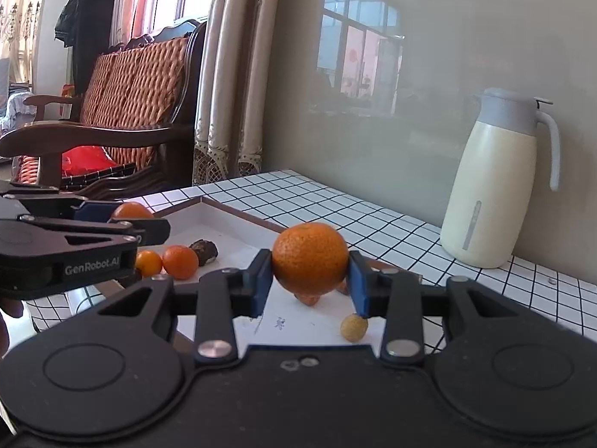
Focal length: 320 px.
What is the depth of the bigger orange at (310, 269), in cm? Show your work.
Actual size: about 3.2 cm
Edge pixels: (310, 222), (310, 295)
Size in pixels = 295 - 222 = 73 px
Depth = focal length * actual size / size in pixels = 320 * 3.2 / 73 = 14.0 cm
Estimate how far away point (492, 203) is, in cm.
41.6
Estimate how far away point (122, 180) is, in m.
0.838
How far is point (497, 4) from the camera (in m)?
0.455
